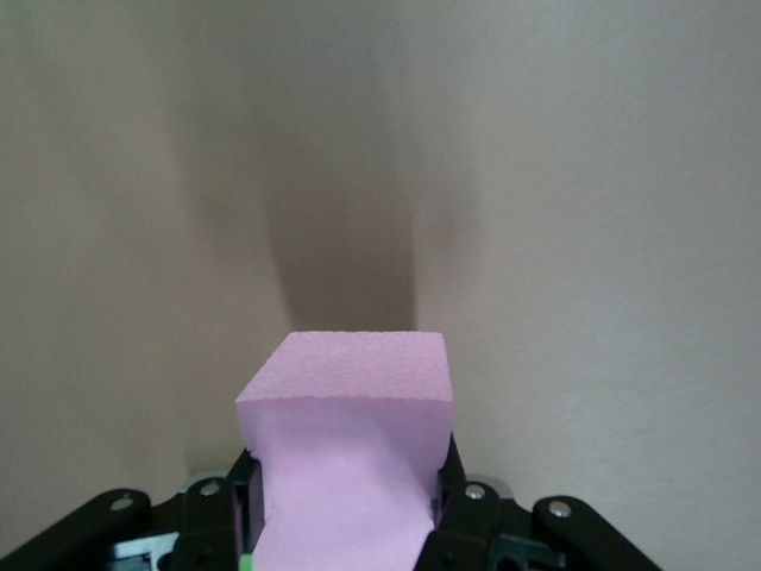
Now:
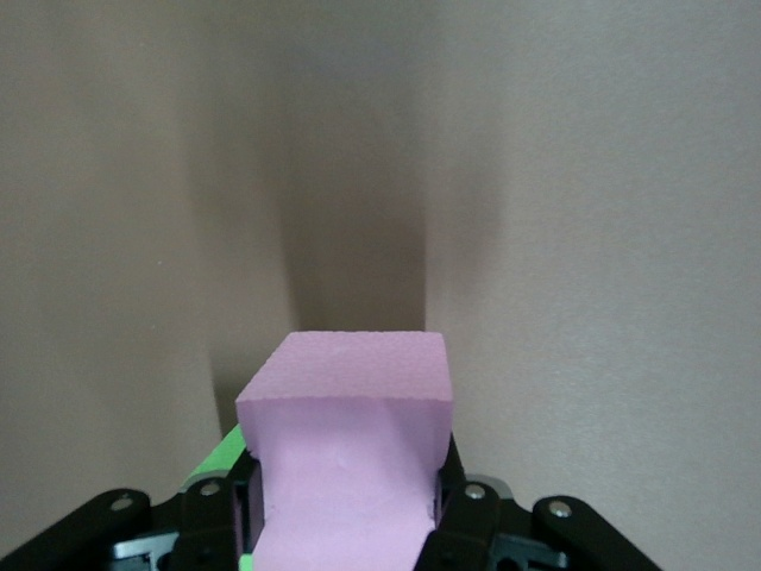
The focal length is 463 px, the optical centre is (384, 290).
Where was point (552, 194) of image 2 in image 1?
[445, 294]
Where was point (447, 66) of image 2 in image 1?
[343, 199]
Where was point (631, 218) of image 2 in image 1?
[514, 308]
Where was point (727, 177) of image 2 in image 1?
[584, 268]
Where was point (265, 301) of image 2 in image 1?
[223, 403]
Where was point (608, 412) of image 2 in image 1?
[525, 472]
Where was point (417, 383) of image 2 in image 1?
moved
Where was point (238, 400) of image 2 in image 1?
moved
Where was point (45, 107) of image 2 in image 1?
[21, 258]
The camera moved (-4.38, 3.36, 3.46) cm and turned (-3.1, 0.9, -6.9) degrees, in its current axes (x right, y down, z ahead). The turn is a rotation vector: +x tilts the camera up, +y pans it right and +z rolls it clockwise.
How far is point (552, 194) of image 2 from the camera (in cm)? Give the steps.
Same point in image 1: (445, 294)
Lens distortion: small
Without the rotation = (445, 294) rotated by (3.1, -0.9, 6.9) degrees = (438, 276)
Shift in x = 438 - 552 = -114 px
Pixels from centre = 438 - 384 = 54 px
Depth = (focal length * move right - pixels from centre * move ahead) / shift = (463 * (-4.38) - 54 * 3.46) / (-114) = (-2027.94 - 186.84) / (-114) = -2214.78 / (-114) = 19.4 cm
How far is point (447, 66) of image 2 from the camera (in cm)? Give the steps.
Same point in image 1: (343, 199)
Lens distortion: small
Without the rotation = (343, 199) rotated by (3.1, -0.9, 6.9) degrees = (348, 168)
Shift in y = 168 - 66 = 102 px
Pixels from centre = 168 - 290 = -122 px
Depth = (focal length * move down - pixels from centre * move ahead) / shift = (463 * 3.36 - (-122) * 3.46) / 102 = (1555.68 - (-422.12)) / 102 = 1977.8 / 102 = 19.4 cm
